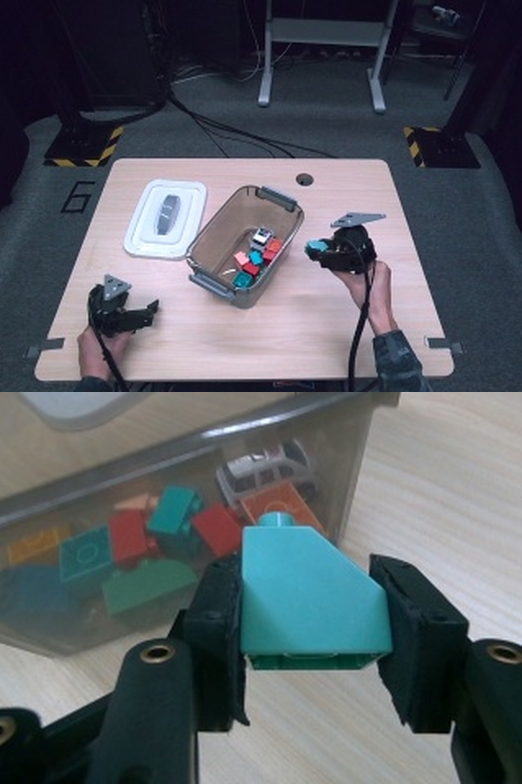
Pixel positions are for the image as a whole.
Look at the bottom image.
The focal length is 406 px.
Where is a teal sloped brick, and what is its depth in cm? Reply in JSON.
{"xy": [308, 596], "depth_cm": 9.1}
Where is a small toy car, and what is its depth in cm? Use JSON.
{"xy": [267, 467], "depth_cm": 14.8}
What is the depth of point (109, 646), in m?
0.232
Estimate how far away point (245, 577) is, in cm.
9.4
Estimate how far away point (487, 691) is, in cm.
6.2
